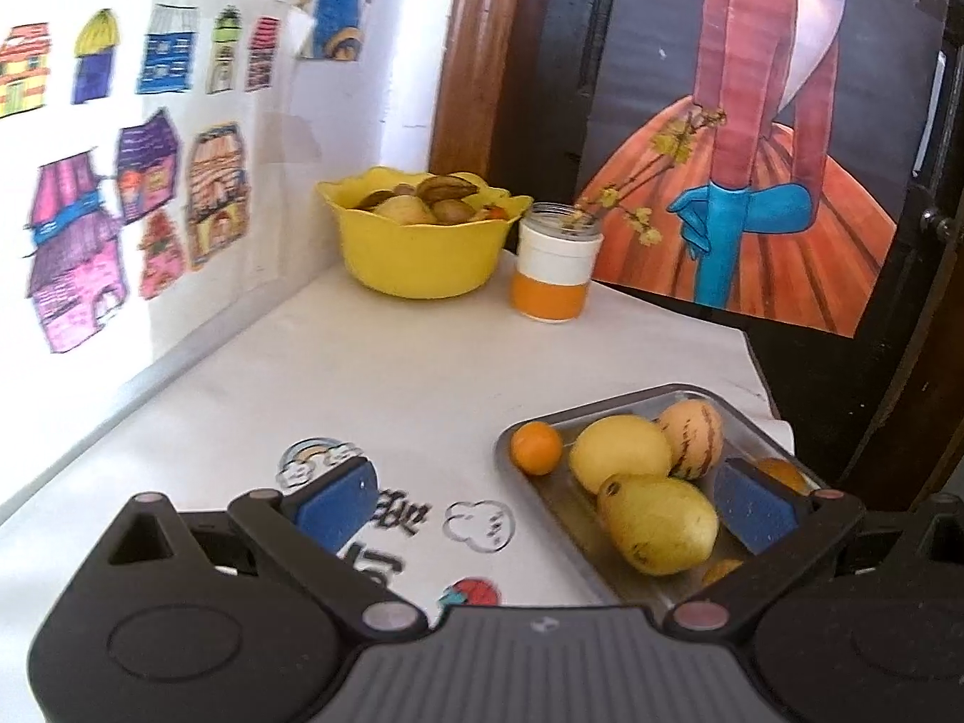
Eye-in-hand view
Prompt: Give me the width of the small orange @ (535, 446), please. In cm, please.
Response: 3.3 cm.

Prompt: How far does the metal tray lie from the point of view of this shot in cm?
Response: 31.5 cm.

